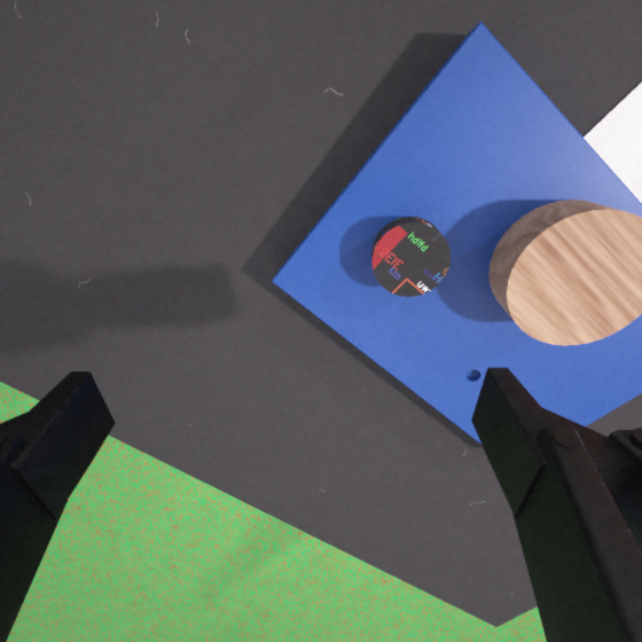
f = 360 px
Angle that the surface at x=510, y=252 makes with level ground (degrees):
90
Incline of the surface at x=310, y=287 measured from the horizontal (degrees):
0
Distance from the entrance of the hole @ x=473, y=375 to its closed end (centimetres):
0.3
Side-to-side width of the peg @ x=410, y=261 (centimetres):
3.0
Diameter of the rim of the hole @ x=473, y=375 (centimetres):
0.7
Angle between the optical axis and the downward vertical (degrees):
27
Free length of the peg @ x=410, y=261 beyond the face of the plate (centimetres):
1.2
